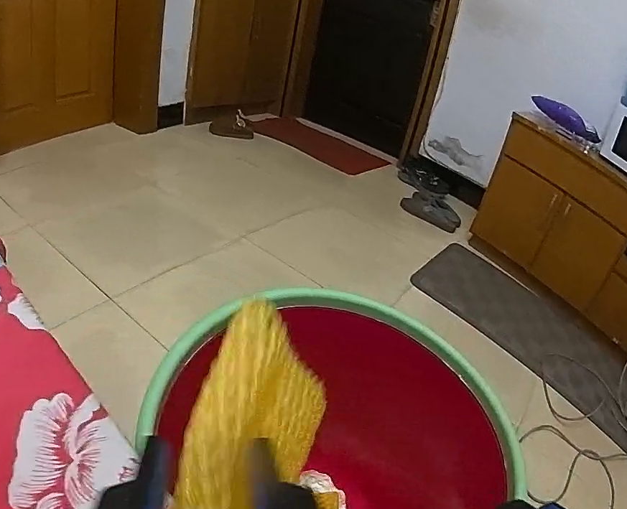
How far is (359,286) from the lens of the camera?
4.420 feet

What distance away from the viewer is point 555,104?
155.6 centimetres

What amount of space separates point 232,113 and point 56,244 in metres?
1.547

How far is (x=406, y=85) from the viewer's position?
2.360 metres

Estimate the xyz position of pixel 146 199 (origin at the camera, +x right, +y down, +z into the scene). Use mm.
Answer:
(-585, -210, 1502)

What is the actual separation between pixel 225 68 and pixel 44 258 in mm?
1587

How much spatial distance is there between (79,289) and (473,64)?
6.633 ft

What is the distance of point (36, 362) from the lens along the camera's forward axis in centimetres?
20.4

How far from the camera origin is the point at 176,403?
25.4cm

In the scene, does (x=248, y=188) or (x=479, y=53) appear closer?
(x=248, y=188)

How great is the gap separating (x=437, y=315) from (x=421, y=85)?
4.635ft

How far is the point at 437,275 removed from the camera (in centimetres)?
151.0

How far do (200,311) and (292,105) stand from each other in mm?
2011

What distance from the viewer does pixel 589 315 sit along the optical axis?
146.6 centimetres

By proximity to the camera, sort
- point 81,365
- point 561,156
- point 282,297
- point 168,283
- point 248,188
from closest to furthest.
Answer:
point 282,297 → point 81,365 → point 168,283 → point 561,156 → point 248,188

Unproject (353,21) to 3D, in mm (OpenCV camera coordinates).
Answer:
(308, -1401, 2390)

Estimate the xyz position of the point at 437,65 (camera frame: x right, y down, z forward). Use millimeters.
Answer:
(675, -987, 2094)

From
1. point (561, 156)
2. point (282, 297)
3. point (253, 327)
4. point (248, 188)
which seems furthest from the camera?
point (248, 188)

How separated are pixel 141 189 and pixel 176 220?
265mm

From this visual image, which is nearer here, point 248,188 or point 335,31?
point 248,188

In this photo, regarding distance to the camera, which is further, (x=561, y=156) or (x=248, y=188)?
(x=248, y=188)

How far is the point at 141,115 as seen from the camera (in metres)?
2.021

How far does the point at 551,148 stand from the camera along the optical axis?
1.412m
